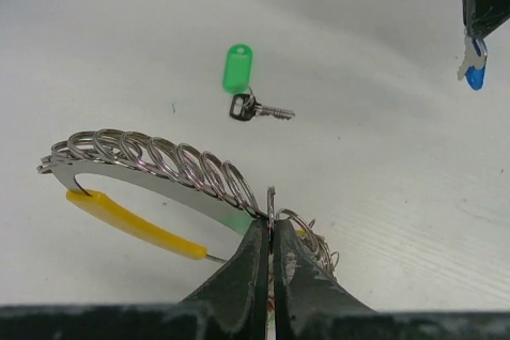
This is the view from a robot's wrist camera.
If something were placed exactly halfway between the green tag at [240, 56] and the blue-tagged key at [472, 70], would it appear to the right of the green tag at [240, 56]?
yes
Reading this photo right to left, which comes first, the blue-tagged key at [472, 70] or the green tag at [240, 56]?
the blue-tagged key
